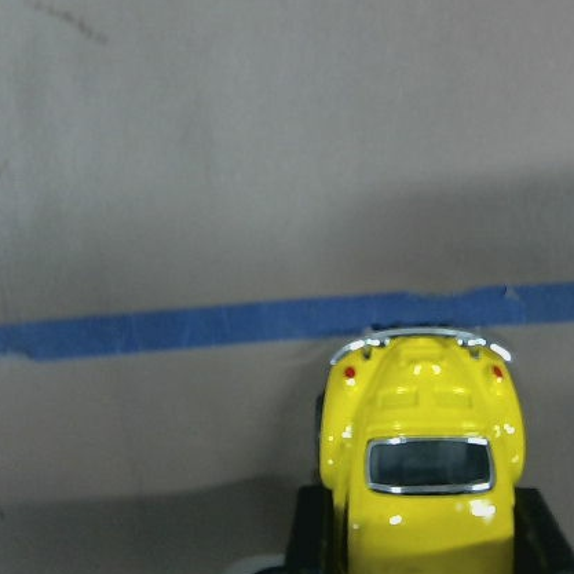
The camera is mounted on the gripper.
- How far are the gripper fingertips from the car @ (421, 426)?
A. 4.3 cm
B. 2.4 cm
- A
